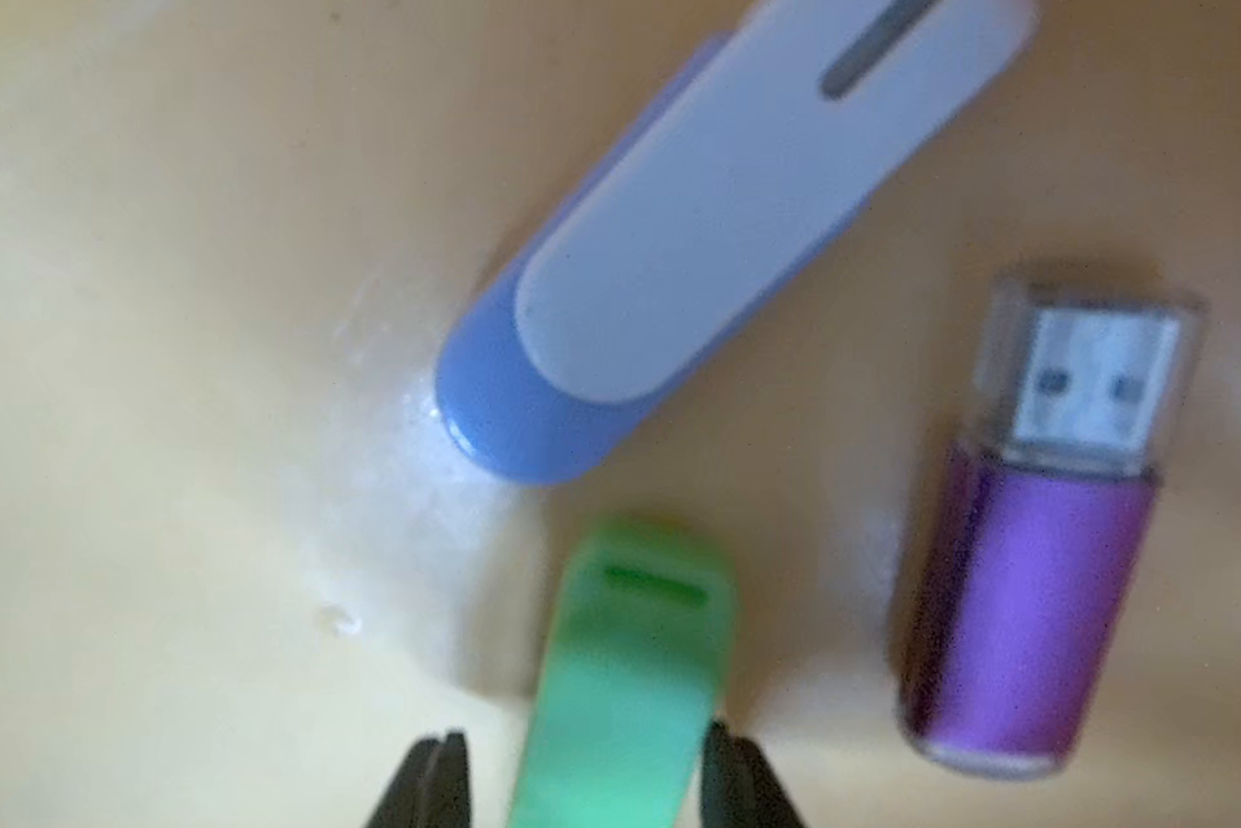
### Camera distance of the purple usb flash drive, in cm?
7

### If you measured the purple usb flash drive with a tape, what would you get along its longest side, in cm?
5

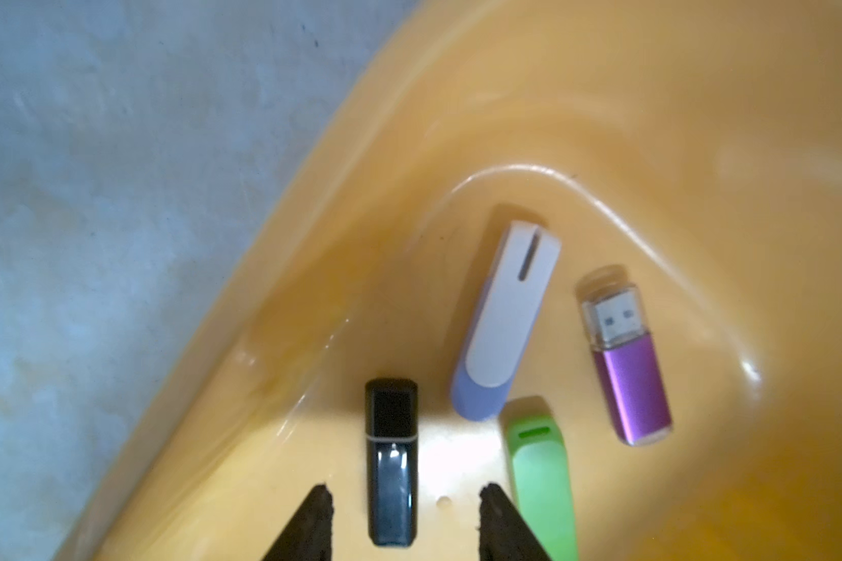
### Camera distance of the black flash drive, in cm?
11

### If you measured the black flash drive with a tape, what would you get along its longest side, in cm?
5

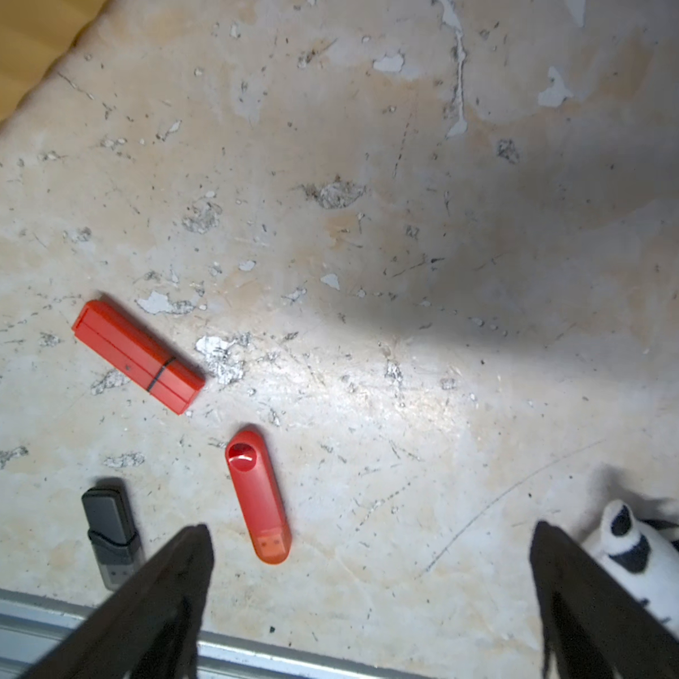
### Camera distance of the red flash drive @ <246, 451>, in cm?
17

### If you measured the red flash drive @ <246, 451> with a tape, what would you get along its longest side, in cm?
7

